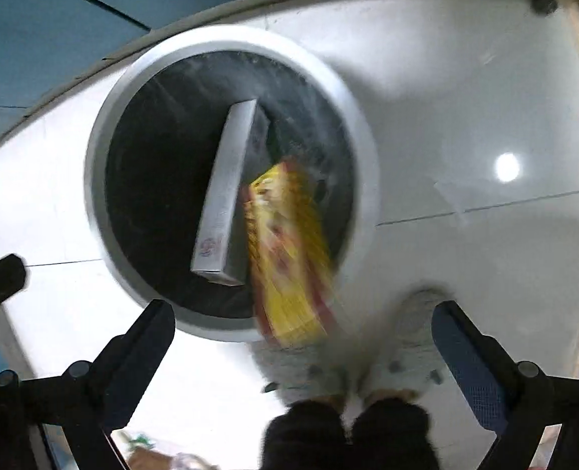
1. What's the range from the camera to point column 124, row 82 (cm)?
approx. 20.4 centimetres
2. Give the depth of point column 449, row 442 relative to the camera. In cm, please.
approx. 52.3 centimetres
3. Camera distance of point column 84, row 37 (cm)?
approx. 29.6 centimetres
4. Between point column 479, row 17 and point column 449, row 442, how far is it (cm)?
approx. 85.7 centimetres
